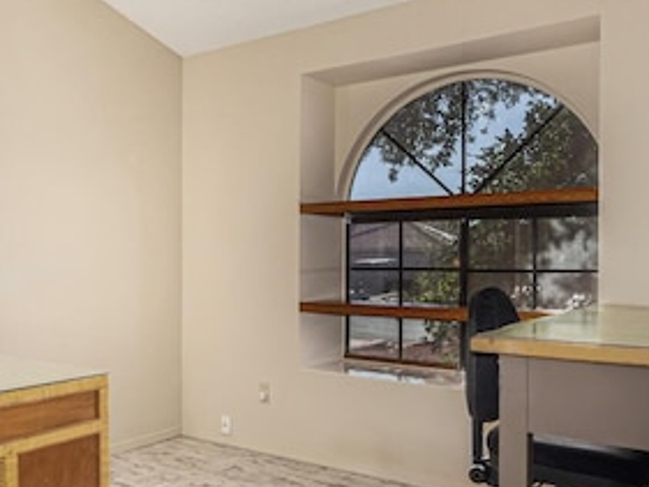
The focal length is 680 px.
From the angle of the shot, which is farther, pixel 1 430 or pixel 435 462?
pixel 435 462

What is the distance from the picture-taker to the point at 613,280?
2.99 m

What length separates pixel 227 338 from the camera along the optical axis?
411 centimetres

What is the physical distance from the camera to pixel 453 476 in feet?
11.0

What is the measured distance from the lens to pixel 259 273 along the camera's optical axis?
13.1 ft

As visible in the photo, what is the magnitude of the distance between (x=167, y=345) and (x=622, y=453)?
2799 millimetres

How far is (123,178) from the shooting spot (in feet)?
12.8

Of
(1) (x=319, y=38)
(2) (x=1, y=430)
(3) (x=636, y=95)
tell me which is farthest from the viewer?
(1) (x=319, y=38)

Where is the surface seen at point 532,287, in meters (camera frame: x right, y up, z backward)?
(1.00, -0.22, -3.57)

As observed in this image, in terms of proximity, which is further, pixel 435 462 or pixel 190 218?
pixel 190 218

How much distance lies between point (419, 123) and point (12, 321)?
8.05 ft

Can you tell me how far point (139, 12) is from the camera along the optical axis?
153 inches

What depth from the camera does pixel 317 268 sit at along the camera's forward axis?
4.01 metres

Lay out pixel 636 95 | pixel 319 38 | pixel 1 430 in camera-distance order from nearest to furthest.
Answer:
1. pixel 1 430
2. pixel 636 95
3. pixel 319 38

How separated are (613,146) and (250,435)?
2.44 meters

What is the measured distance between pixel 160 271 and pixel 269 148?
103 cm

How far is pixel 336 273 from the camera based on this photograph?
4.18 m

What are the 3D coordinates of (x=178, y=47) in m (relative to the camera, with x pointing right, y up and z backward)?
(-0.93, 1.24, -4.20)

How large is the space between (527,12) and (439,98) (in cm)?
75

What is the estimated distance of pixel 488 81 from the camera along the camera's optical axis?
372 centimetres

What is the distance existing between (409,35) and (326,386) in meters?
1.88

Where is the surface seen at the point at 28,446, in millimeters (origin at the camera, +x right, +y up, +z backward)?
(-876, -602, -1882)
